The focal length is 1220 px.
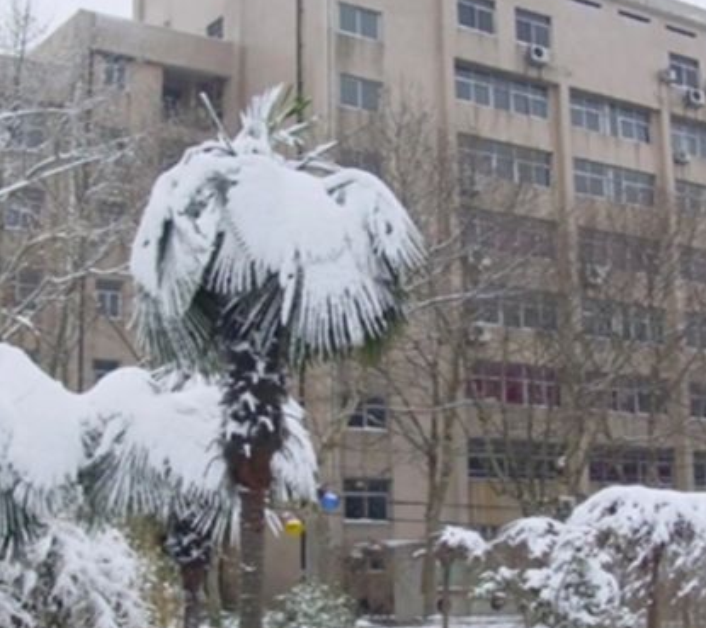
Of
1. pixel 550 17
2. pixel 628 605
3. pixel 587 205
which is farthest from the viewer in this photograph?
pixel 550 17

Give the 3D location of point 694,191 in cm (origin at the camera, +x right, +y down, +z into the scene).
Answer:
(1195, -428, 4231)

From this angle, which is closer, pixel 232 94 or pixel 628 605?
pixel 628 605

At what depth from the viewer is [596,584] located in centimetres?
1081

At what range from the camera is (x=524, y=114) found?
39219 millimetres

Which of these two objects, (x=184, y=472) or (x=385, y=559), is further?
(x=385, y=559)

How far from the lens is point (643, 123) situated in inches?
1690

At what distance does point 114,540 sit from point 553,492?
1943 cm

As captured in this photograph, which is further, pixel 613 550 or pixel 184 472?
pixel 613 550

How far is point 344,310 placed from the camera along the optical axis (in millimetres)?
8161

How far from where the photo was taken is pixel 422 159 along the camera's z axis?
2876 cm

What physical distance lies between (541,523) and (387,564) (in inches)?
737

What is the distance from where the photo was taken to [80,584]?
1166cm

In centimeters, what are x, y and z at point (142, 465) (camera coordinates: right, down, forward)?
(-172, 124, 1000)

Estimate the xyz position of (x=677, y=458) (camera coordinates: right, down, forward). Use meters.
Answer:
(10.15, 4.52, 37.81)

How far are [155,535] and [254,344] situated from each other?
11.7 feet

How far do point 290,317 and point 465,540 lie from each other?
14023 millimetres

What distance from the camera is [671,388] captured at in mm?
31753

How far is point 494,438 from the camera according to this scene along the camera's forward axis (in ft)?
107

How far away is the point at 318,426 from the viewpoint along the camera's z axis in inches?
1093

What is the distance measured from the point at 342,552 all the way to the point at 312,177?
23070 millimetres

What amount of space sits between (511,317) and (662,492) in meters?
15.8

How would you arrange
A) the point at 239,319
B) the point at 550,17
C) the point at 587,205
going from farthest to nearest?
the point at 550,17
the point at 587,205
the point at 239,319
